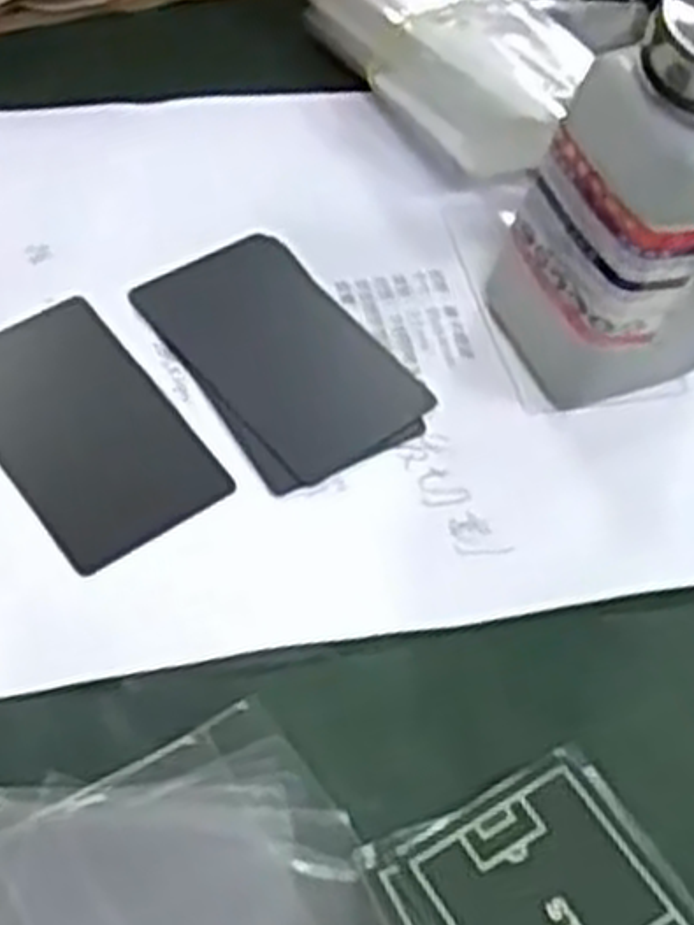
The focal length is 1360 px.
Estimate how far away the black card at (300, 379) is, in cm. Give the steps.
Edges: (208, 253), (366, 460)
Actual size ~ 8.4 cm
Apparent size = sqrt((366 - 208)**2 + (460 - 253)**2) = 260 px
Depth = focal length * actual size / apparent size = 1360 * 8.4 / 260 = 43.9 cm
